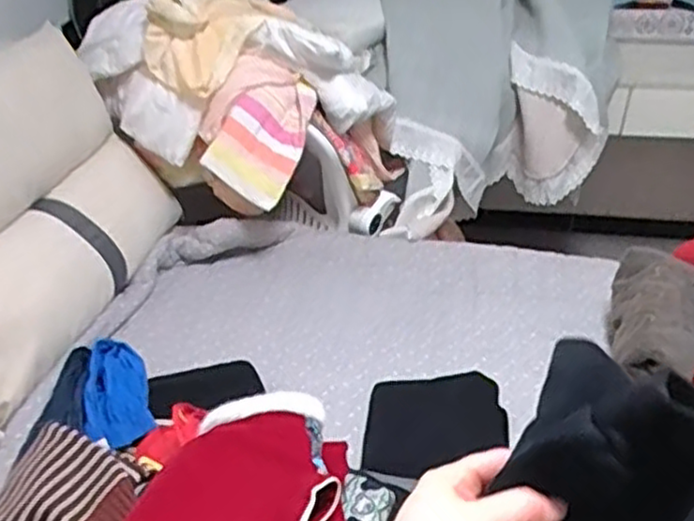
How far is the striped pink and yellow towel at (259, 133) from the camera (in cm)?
185.3
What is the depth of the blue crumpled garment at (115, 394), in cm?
139.3
